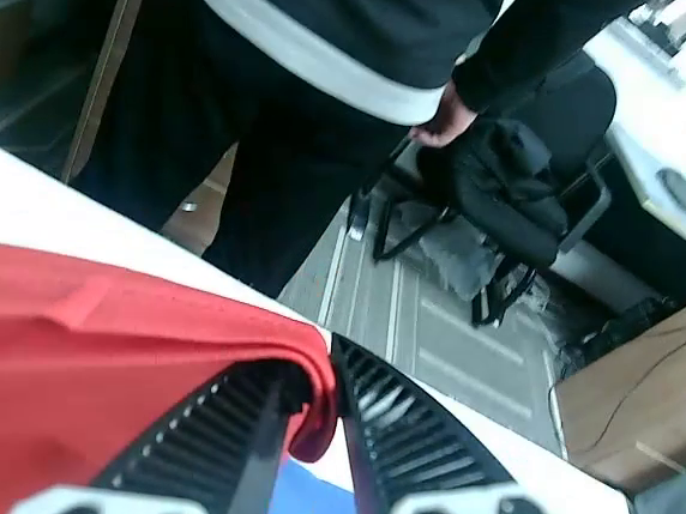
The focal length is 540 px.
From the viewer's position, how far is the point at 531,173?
1.914 m

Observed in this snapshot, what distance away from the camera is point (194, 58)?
0.640 metres

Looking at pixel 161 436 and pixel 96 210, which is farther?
pixel 96 210

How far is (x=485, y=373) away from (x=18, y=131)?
1.598m

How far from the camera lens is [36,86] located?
5.059 ft

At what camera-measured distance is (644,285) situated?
92.05 inches

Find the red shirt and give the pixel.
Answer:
[85, 376]

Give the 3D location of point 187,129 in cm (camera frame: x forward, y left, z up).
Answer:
(71.7, 20.5, 16.8)

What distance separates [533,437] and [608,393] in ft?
1.005

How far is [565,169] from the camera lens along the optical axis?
6.953 ft

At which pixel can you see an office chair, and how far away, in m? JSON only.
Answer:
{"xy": [506, 218], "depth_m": 1.796}

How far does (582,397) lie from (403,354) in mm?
720

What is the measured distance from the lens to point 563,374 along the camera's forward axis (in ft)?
7.088

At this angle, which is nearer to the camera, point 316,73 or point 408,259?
point 316,73

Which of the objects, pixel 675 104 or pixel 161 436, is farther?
pixel 675 104

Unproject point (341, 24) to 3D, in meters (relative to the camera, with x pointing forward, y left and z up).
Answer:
(0.558, 0.002, 0.237)

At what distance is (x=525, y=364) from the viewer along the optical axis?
2.060m

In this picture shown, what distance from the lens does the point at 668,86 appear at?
2325mm

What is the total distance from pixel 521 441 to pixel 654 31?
92.64 inches
